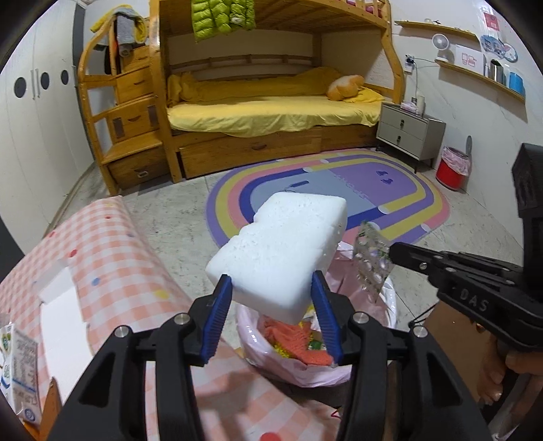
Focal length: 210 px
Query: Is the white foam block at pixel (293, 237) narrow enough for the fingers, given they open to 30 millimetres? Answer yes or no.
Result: no
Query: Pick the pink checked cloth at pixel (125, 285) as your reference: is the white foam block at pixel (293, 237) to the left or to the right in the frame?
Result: right
